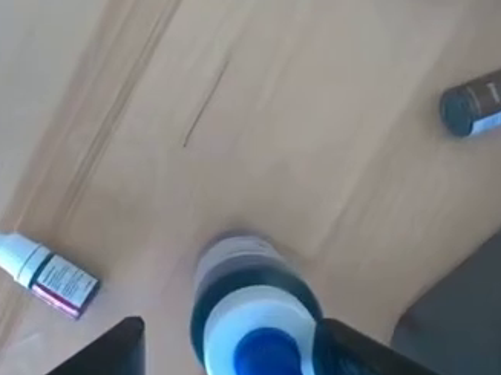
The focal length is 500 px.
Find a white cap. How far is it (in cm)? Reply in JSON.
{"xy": [20, 253], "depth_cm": 19.0}
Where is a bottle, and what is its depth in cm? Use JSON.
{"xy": [489, 101], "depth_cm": 17.1}
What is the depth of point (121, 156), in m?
0.197
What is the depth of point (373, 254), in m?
0.199
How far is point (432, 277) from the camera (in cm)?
19.9
